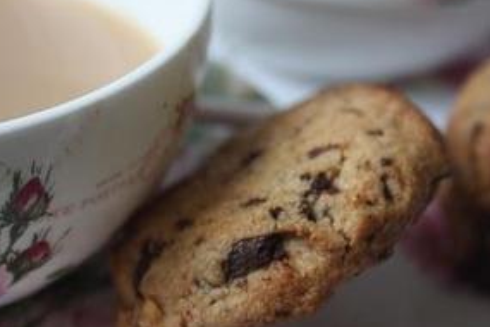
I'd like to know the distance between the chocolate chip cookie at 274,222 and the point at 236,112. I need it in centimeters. 7
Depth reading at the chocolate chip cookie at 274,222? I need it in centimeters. 28
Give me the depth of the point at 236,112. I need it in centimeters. 34
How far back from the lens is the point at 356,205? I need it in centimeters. 28
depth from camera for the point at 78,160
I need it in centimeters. 28
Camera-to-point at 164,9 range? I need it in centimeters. 33
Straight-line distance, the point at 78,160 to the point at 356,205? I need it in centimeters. 5
